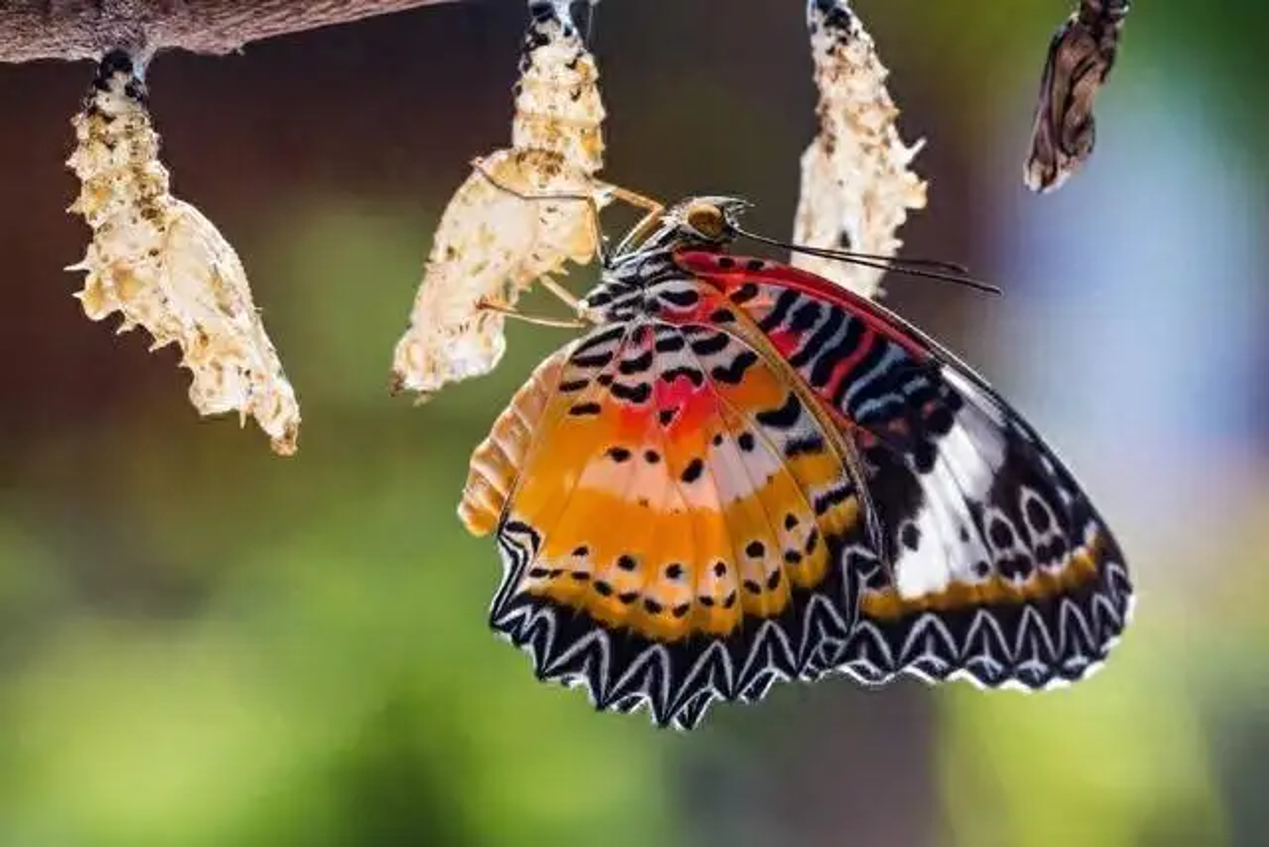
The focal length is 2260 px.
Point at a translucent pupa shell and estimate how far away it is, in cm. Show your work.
Pixel: (171, 260)
Opposite edges: (88, 98), (286, 455)
Size in pixels = √((286 − 88)² + (455 − 98)²) = 408 px
Physical size ≈ 3.1 cm
Depth = focal length × physical size ÷ size in pixels = 2260 × 3.1 ÷ 408 = 17.2 cm
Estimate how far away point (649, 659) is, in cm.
18.6
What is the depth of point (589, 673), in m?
0.184
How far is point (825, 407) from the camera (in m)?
0.185
